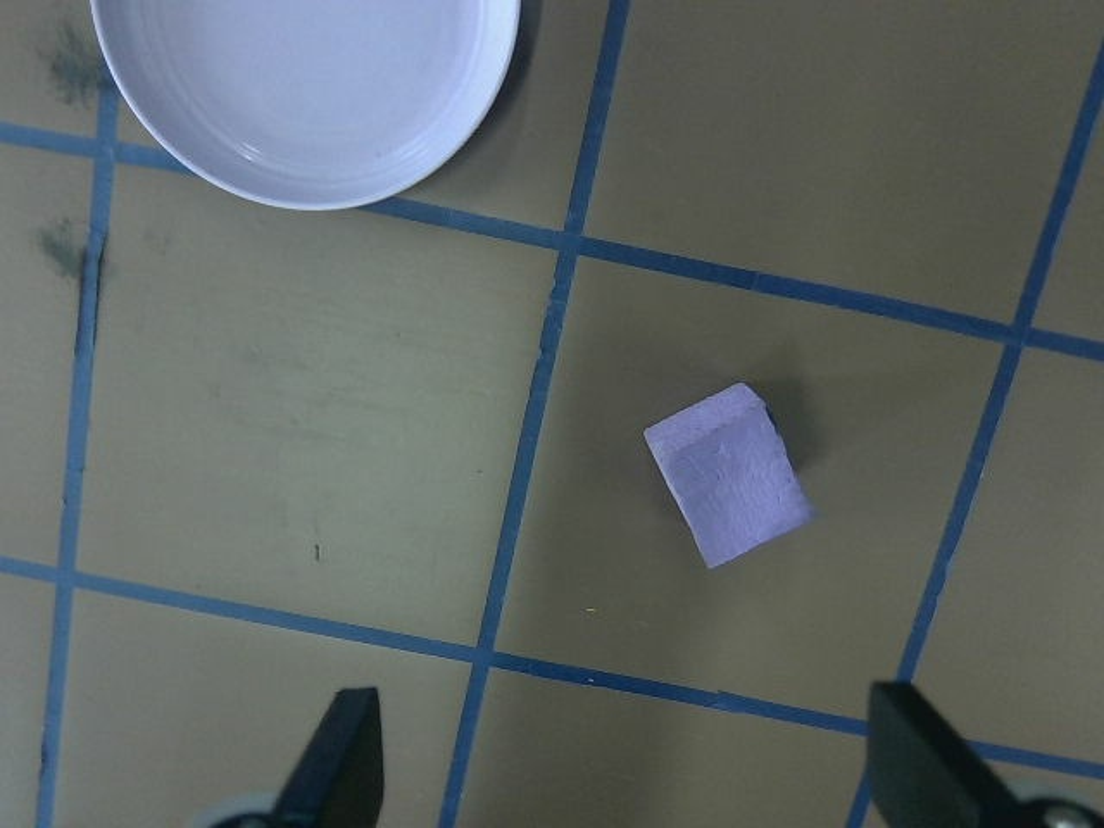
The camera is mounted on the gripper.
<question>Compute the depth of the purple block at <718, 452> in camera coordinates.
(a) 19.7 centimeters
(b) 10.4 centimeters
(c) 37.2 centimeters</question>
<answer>c</answer>
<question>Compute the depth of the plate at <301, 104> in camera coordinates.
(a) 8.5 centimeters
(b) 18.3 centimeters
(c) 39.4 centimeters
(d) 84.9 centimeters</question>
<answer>c</answer>
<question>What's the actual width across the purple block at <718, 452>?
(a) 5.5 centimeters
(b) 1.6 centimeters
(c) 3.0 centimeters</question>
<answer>a</answer>
